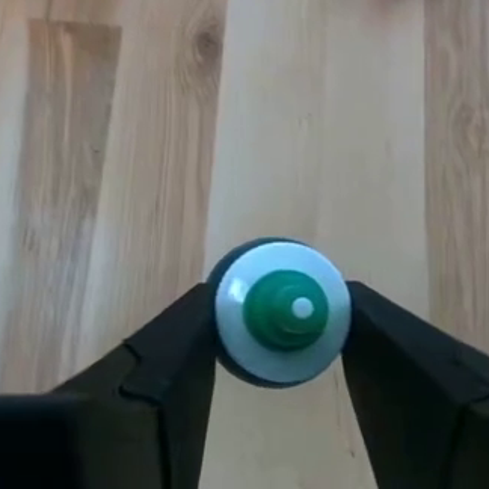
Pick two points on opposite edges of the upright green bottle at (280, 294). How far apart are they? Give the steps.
Real size ≈ 2.7 cm
Edges: (275, 240), (290, 384)
Size in the image = √((290 - 275)² + (384 - 240)²) = 145 px
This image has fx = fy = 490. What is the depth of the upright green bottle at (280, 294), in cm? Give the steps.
Distance = focal length · real size / size in the image = 490 · 2.7 / 145 = 9.1 cm
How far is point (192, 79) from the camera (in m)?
0.21
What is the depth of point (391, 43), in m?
0.21
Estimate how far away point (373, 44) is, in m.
0.21
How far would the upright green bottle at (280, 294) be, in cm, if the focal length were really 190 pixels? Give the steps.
Distance = focal length · real size / size in the image = 190 · 2.7 / 145 = 3.5 cm
